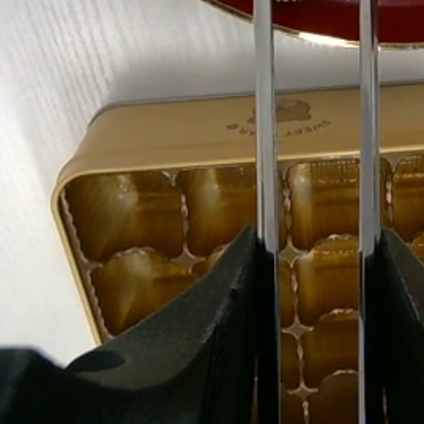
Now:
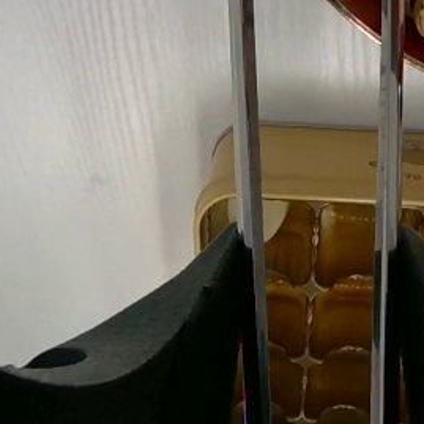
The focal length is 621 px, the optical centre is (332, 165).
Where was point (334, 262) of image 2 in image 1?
[212, 232]
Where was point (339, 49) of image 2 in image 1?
[187, 18]
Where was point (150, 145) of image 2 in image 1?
[23, 140]
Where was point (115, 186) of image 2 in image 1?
out of view
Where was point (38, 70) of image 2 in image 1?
out of view
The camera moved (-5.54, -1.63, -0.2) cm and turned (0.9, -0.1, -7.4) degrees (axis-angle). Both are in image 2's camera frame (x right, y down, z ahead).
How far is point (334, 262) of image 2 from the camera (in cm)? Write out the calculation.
Same point in image 1: (212, 232)
Lens distortion: small
Corrected for the turn = (212, 232) rotated by (-0.9, 0.1, 7.4) degrees = (205, 226)
Shift in x = 205 - 334 = -129 px
Pixels from centre = 205 - 332 = -127 px
Depth = (focal length * move right - pixels from centre * move ahead) / shift = (621 * (-5.54) - (-127) * (-0.2)) / (-129) = (-3440.34 - 25.4) / (-129) = -3465.74 / (-129) = 26.9 cm
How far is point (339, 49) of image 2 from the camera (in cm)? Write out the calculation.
Same point in image 1: (187, 18)
Lens distortion: small
Corrected for the turn = (187, 18) rotated by (-0.9, 0.1, 7.4) degrees = (208, 11)
Shift in x = 208 - 339 = -131 px
Pixels from centre = 208 - 332 = -124 px
Depth = (focal length * move right - pixels from centre * move ahead) / shift = (621 * (-5.54) - (-124) * (-0.2)) / (-131) = (-3440.34 - 24.8) / (-131) = -3465.14 / (-131) = 26.5 cm
